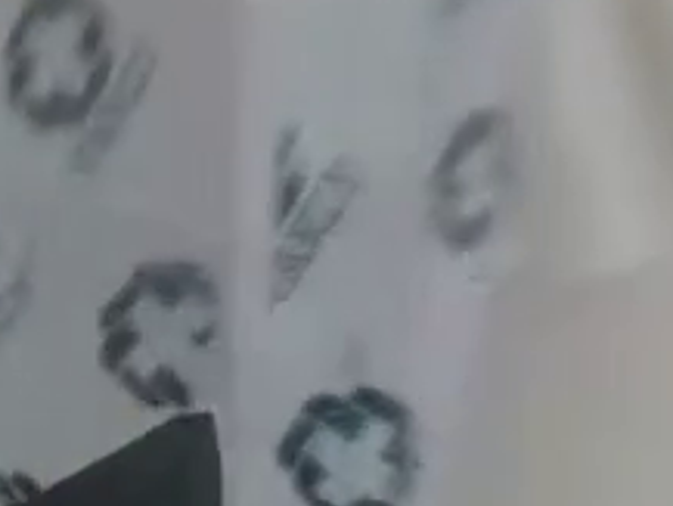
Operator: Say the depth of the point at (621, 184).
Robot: 19.9 cm
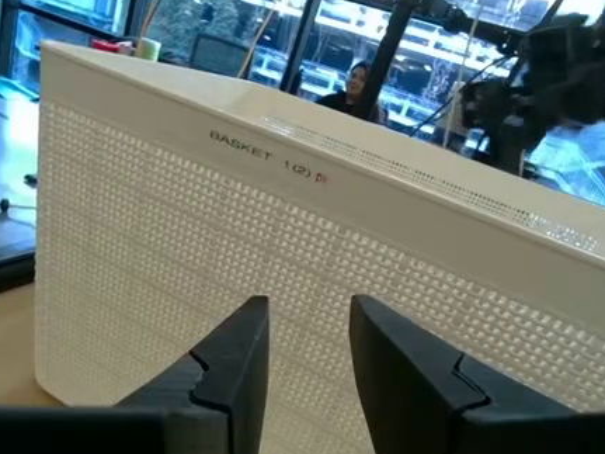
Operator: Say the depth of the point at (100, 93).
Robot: 20.2 cm
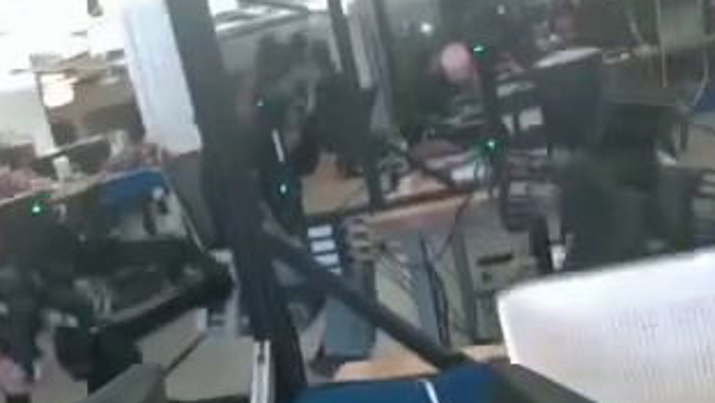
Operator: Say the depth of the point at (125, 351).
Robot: 96.6 cm
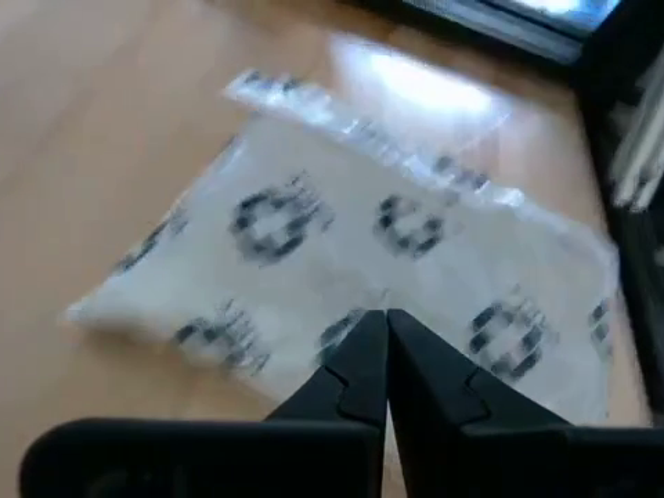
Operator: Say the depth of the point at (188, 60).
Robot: 23.3 cm
